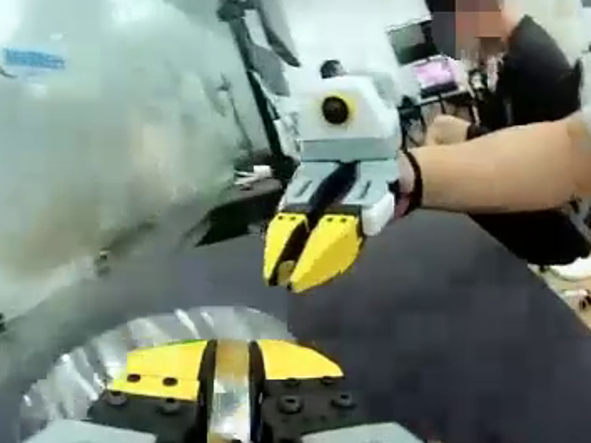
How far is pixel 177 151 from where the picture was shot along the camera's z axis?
129.7cm

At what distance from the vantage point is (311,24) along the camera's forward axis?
128.49 inches

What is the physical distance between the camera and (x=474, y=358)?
272 millimetres

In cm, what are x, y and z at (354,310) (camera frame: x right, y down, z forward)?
(7.5, 10.7, 42.1)

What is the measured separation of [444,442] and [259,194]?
1.176 meters

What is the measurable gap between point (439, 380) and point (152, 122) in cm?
116.7

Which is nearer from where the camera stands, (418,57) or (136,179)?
(136,179)

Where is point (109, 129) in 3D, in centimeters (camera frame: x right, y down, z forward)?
(-51.1, -25.5, 85.9)

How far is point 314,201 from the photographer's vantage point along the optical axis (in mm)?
254

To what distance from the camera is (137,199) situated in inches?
37.98

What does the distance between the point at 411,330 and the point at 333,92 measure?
247mm

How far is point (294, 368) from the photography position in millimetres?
93

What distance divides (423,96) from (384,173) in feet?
10.875

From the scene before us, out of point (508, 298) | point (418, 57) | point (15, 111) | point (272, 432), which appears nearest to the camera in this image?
point (272, 432)

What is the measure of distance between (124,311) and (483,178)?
0.601m

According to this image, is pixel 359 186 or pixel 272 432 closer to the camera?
pixel 272 432

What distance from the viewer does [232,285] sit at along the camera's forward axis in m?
0.599

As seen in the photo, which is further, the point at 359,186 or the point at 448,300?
the point at 448,300

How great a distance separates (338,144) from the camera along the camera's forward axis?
27.8cm

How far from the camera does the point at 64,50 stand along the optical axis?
671mm

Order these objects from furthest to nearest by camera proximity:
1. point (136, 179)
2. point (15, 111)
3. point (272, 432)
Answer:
point (136, 179)
point (15, 111)
point (272, 432)

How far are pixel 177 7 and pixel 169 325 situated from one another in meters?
1.813

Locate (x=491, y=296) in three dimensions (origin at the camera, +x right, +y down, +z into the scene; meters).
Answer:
(0.223, 0.085, 0.345)
